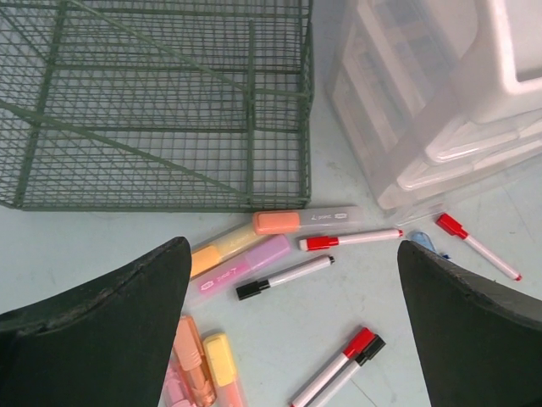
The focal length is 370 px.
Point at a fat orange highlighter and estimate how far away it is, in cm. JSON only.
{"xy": [277, 222], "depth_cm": 36.1}
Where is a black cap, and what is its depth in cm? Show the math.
Position in the image: (255, 287)
Edges: (237, 294), (268, 283)
Span in the image = √((268 − 237)² + (294 − 283)²) = 33 px
Real span ≈ 3.3 cm
Depth = focal length × real span / span in the image = 370 × 3.3 / 33 = 37.0 cm
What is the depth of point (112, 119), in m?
0.412
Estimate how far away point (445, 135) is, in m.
0.253
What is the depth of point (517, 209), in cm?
41.6
